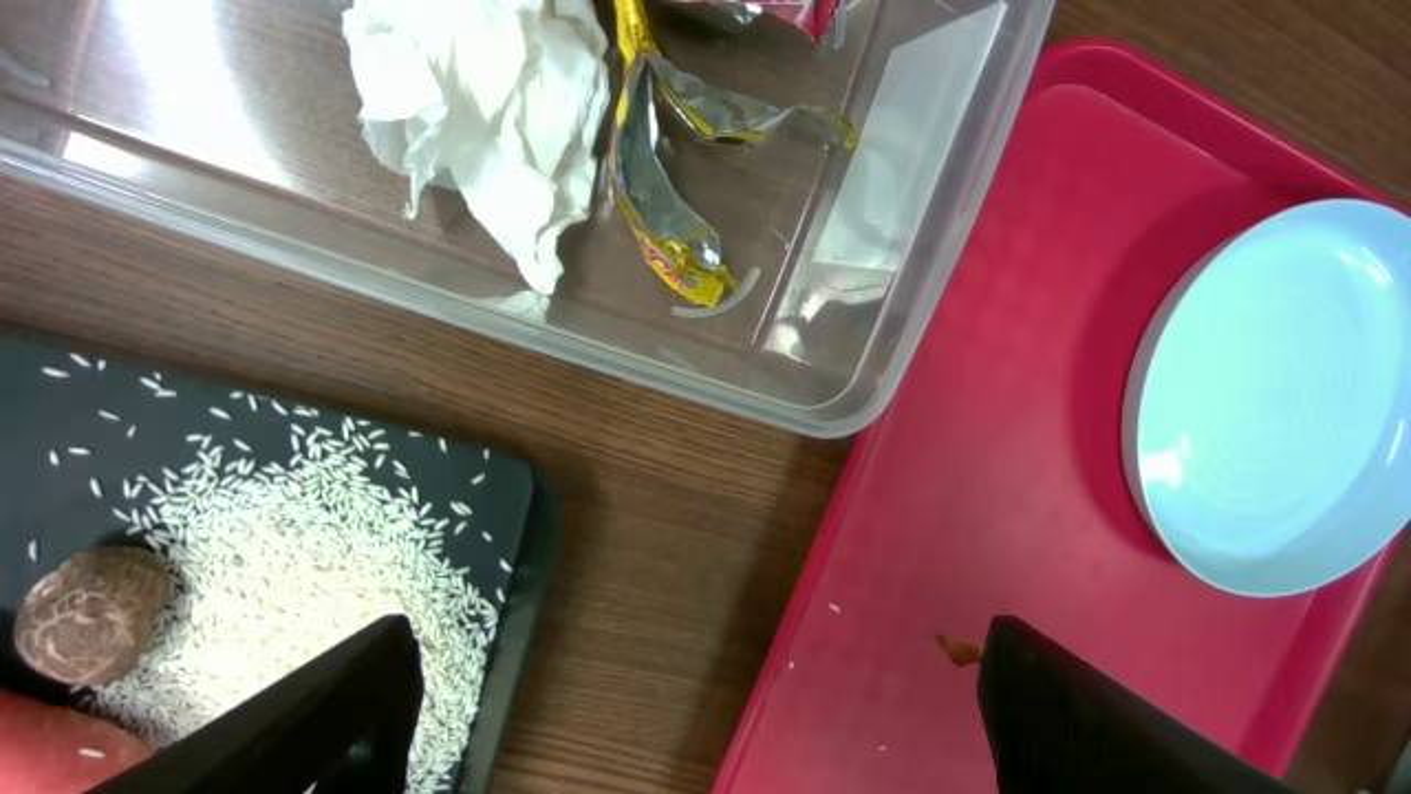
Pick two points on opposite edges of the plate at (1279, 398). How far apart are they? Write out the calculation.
Real size ≈ 17.9 cm
Edges: (1266, 219), (1266, 596)
Size in the image = 596 − 219 = 377 px
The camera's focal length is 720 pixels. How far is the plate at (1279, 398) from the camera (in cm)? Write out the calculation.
Depth = focal length × real size / size in the image = 720 × 17.9 / 377 = 34.2 cm
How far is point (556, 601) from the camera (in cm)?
29.0
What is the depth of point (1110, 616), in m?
0.35
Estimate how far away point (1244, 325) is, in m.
0.33
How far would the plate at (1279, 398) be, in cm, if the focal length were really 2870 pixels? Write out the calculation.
Depth = focal length × real size / size in the image = 2870 × 17.9 / 377 = 136.3 cm
